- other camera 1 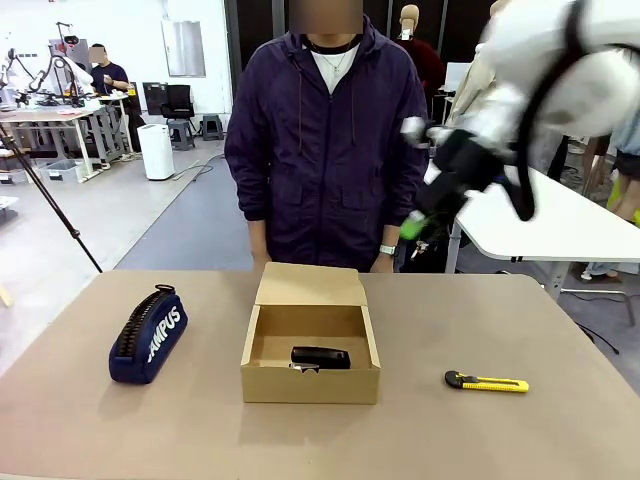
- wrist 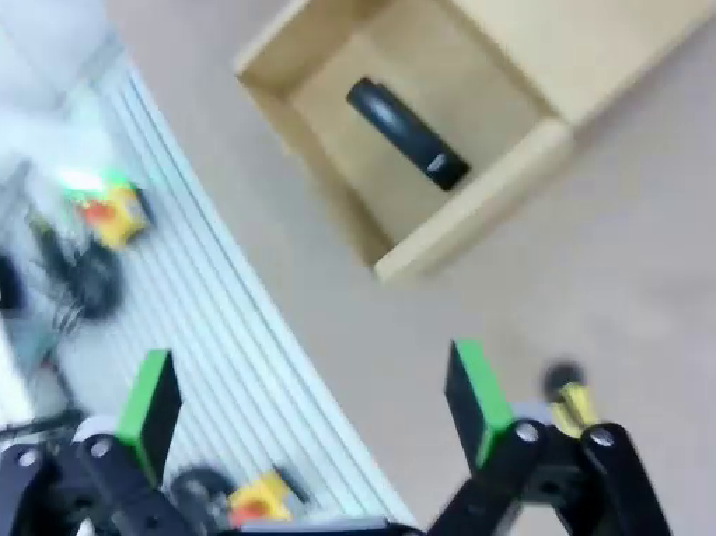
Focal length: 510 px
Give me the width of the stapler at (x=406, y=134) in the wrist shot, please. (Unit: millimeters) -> Edge to edge, the stapler at (x=406, y=134) in the wrist shot spans 31 mm.
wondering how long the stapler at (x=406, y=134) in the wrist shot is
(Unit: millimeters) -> Along its longest axis, the stapler at (x=406, y=134) in the wrist shot measures 120 mm.
